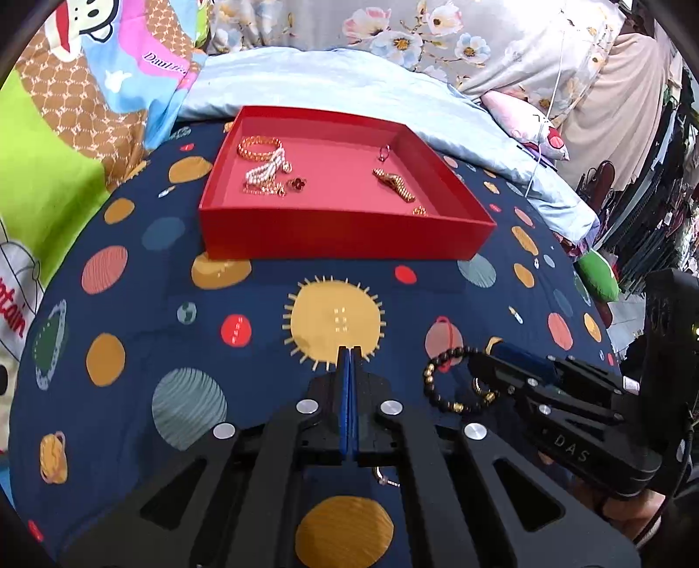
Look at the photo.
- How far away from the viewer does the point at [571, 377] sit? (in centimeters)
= 13.4
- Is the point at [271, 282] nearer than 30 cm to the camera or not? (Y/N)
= Y
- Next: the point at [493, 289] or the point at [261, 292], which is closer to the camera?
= point at [261, 292]
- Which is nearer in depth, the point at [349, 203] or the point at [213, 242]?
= point at [213, 242]
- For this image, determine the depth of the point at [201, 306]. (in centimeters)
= 15.8
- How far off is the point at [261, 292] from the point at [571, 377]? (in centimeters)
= 23.0
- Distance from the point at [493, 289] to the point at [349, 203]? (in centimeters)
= 16.9
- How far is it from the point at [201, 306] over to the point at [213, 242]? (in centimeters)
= 4.4
